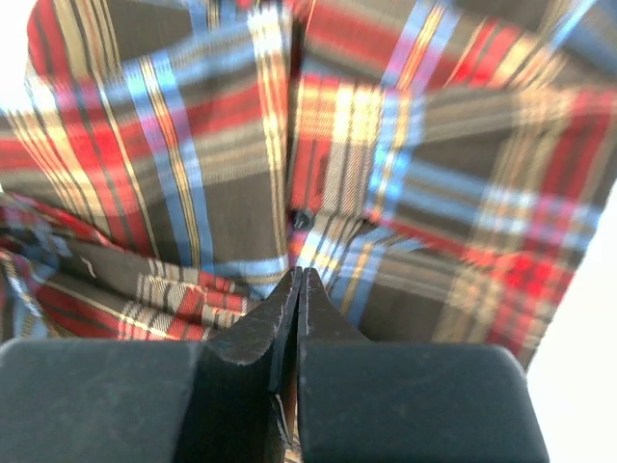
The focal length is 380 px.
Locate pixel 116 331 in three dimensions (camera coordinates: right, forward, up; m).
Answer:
(-0.096, 0.179, -0.049)

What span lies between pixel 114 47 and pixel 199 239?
0.320 ft

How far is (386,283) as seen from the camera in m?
0.195

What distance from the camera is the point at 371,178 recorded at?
0.182m

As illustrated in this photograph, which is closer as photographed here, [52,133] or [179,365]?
[179,365]

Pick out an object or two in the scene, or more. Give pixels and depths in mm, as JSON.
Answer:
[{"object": "plaid fabric", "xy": [415, 164], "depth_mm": 178}]

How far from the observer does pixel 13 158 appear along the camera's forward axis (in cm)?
16.9

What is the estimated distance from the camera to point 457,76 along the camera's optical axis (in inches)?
6.55

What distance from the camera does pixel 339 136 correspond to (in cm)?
17.9

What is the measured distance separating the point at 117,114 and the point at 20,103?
0.037 meters

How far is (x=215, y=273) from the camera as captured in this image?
7.45 inches

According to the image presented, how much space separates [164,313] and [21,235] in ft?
0.269

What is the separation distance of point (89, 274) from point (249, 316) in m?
0.129

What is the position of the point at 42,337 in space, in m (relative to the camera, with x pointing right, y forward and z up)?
(-0.139, 0.189, -0.055)

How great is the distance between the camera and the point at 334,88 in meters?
0.177

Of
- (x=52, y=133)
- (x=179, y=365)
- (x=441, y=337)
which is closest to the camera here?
(x=179, y=365)

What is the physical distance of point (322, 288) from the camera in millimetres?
118

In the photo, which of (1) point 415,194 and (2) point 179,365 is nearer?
(2) point 179,365
